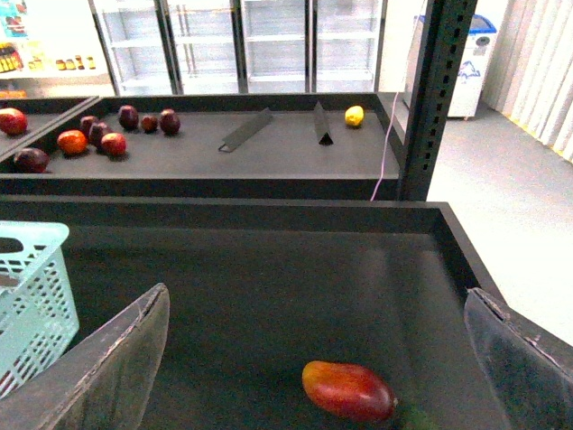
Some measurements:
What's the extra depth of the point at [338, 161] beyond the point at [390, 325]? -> Roughly 49.8 cm.
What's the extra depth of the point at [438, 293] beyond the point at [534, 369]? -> Roughly 58.1 cm.
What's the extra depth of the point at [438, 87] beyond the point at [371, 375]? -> Roughly 18.8 cm.
